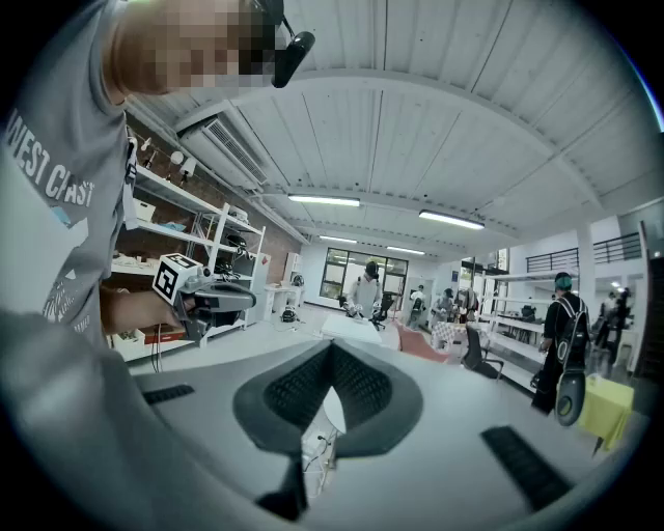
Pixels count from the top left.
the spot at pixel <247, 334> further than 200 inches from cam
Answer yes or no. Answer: No
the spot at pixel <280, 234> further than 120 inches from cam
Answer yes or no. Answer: Yes
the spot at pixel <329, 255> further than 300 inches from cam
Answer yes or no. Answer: No
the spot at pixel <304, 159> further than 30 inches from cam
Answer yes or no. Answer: Yes
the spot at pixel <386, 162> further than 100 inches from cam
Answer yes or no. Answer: No
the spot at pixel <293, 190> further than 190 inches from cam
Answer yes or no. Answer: No
